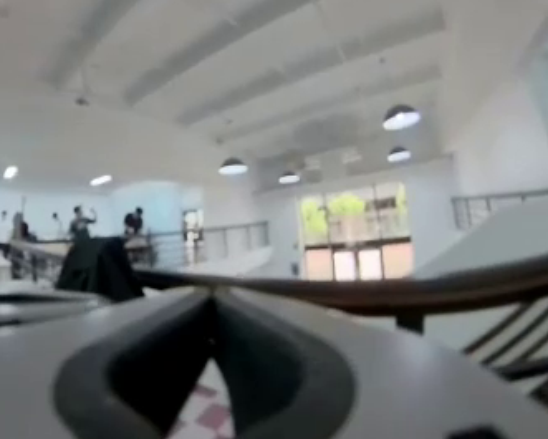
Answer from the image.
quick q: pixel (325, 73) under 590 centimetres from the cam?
yes

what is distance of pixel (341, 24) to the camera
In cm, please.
296.1 centimetres or so.

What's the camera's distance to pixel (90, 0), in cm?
Around 153.2 centimetres.

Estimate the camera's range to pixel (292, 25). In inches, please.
Its depth is about 114.1 inches.

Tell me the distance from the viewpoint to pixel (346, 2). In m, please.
It's roughly 2.549 metres from the lens.

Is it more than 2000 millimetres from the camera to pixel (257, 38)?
yes

